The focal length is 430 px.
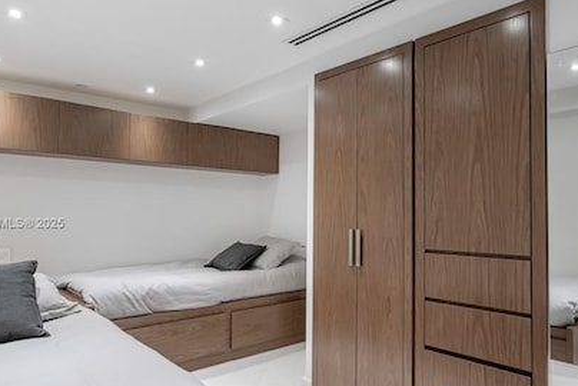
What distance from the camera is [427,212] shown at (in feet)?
7.23

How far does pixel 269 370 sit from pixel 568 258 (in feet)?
8.39

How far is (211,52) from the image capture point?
313 centimetres

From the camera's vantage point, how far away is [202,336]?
3.51m

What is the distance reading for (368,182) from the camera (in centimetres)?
254

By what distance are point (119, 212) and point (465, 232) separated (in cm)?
332

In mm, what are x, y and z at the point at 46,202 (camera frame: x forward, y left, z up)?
(3907, 2042, -95)

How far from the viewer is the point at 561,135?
67.5 inches

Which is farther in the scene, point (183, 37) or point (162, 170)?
point (162, 170)

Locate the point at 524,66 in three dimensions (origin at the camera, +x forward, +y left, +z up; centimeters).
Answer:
(184, -105, 56)

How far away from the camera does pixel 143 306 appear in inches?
130

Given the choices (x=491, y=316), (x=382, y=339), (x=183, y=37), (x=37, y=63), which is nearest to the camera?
(x=491, y=316)

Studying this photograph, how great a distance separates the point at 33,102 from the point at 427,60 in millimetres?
2996

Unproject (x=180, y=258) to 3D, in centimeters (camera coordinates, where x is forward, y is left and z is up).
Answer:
(461, 111, -70)

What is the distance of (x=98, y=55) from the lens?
3236 mm

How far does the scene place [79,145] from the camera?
12.3 feet

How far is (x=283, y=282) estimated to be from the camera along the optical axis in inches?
160

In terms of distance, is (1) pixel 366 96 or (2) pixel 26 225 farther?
(2) pixel 26 225

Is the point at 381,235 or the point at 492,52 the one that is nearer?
the point at 492,52

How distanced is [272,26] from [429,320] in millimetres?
1940

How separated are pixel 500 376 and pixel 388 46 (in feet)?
6.22

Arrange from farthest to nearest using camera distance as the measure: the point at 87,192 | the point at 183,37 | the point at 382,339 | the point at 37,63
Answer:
the point at 87,192 > the point at 37,63 > the point at 183,37 > the point at 382,339

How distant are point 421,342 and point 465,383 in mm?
309
